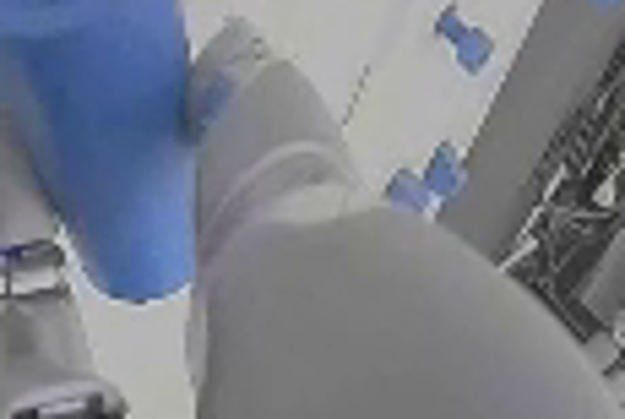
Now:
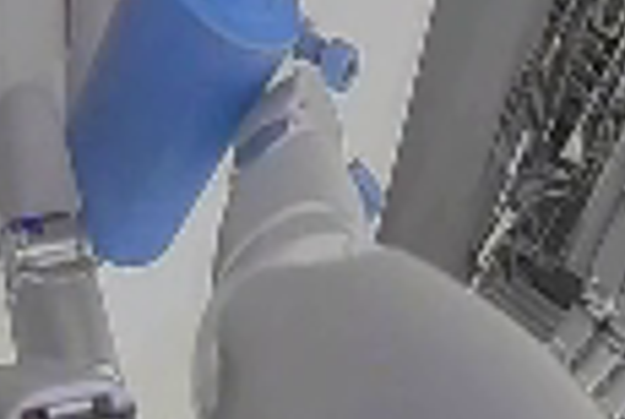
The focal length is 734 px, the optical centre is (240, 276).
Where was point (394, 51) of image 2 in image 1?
[503, 52]
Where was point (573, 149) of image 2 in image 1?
[605, 195]
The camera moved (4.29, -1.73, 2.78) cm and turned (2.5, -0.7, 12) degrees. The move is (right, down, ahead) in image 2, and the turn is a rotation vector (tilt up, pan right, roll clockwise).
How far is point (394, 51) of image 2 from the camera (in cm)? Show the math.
Same point in image 1: (503, 52)
Lens distortion: too large to triangulate
Depth: about 31.6 cm
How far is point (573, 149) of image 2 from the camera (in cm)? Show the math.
Same point in image 1: (605, 195)
Lens distortion: too large to triangulate
Depth: about 82.2 cm
